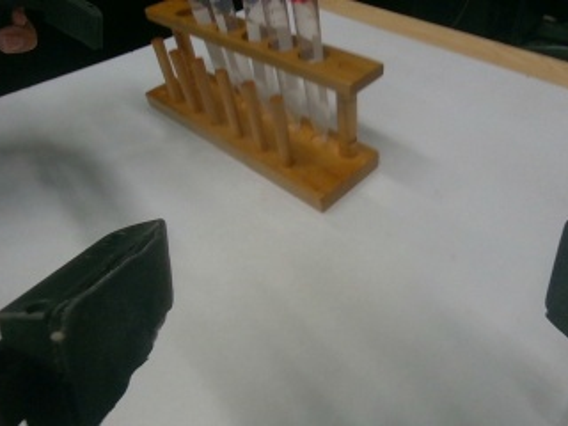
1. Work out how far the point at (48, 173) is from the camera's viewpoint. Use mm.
roughly 350 mm
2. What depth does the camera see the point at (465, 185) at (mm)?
roughly 276 mm
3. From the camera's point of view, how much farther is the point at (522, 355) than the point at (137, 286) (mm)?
roughly 113 mm
